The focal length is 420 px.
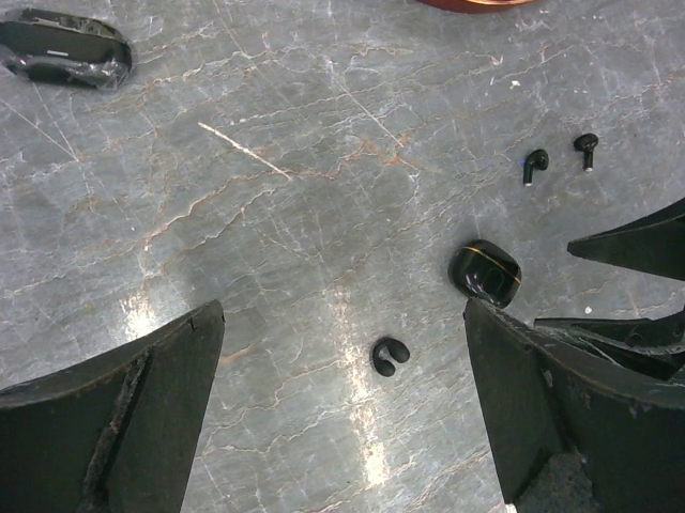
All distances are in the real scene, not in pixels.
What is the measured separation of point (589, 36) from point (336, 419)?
396 mm

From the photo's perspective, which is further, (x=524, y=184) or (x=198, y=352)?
(x=524, y=184)

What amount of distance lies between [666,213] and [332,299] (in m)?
0.219

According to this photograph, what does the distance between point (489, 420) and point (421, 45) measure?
0.959ft

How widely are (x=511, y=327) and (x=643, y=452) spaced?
0.184 feet

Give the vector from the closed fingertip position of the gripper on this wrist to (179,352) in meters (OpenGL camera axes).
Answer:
(-0.043, -0.006, 0.039)

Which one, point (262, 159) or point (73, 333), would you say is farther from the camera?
point (262, 159)

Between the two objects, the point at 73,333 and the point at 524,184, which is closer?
the point at 73,333

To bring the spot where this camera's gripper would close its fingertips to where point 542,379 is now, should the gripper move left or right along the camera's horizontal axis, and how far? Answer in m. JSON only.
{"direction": "right", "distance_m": 0.044}

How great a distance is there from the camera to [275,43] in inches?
11.36

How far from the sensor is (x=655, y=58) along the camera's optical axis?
40.1 centimetres

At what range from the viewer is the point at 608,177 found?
1.229 ft

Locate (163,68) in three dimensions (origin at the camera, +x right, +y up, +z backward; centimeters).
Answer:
(-11.9, 12.1, -26.6)

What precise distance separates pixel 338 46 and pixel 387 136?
2.89 inches

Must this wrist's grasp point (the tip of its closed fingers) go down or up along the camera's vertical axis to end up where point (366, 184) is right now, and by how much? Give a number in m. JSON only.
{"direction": "up", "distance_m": 0.072}

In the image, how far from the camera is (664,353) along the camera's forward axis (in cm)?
19.9

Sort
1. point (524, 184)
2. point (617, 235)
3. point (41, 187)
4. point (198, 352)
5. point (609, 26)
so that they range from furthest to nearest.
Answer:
point (609, 26), point (524, 184), point (617, 235), point (41, 187), point (198, 352)

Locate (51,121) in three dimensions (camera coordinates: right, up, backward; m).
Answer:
(-0.176, 0.081, -0.245)

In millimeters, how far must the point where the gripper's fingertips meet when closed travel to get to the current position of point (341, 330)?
147

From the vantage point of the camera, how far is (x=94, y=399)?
2.90 inches

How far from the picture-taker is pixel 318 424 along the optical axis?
28.4cm

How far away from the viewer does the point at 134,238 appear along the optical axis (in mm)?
256

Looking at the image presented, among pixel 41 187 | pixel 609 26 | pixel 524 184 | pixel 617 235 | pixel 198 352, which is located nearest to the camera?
pixel 198 352

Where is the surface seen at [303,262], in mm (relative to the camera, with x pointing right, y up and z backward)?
(-31, -3, -287)

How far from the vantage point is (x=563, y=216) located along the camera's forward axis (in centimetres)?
35.7

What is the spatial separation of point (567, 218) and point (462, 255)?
12.1 cm

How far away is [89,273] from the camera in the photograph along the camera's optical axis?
247 millimetres
